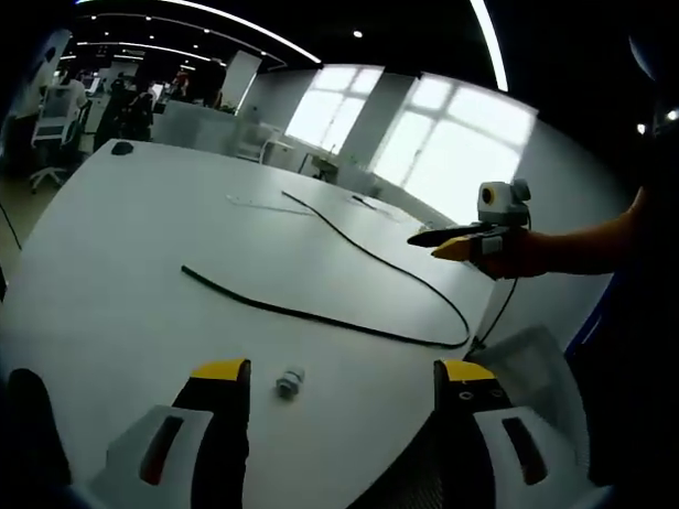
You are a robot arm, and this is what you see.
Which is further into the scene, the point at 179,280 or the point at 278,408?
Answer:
The point at 179,280
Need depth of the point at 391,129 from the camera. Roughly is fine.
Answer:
~114in
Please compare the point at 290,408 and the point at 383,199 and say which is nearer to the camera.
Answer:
The point at 290,408
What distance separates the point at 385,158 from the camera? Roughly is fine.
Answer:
~119in
